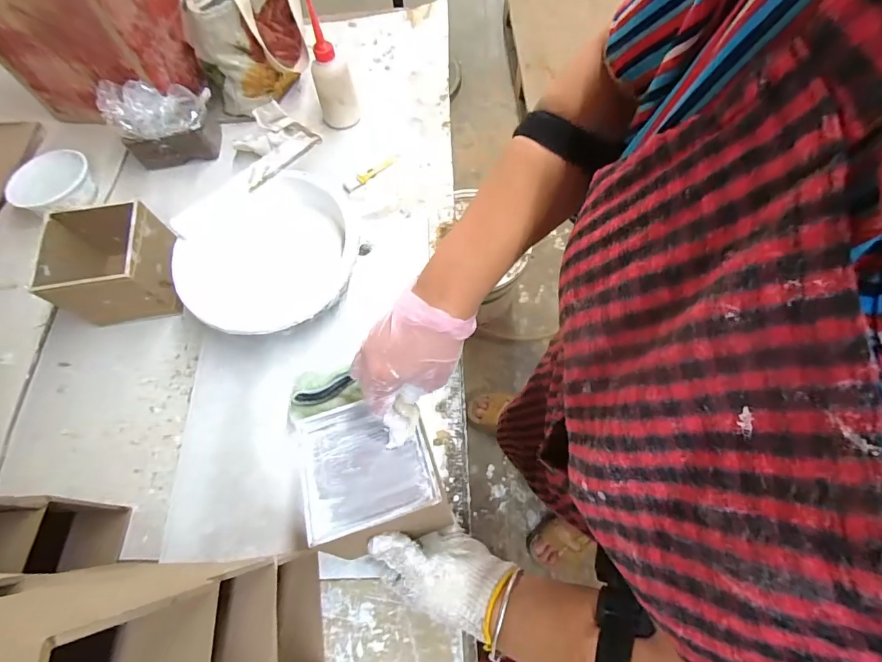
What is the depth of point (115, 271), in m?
0.499
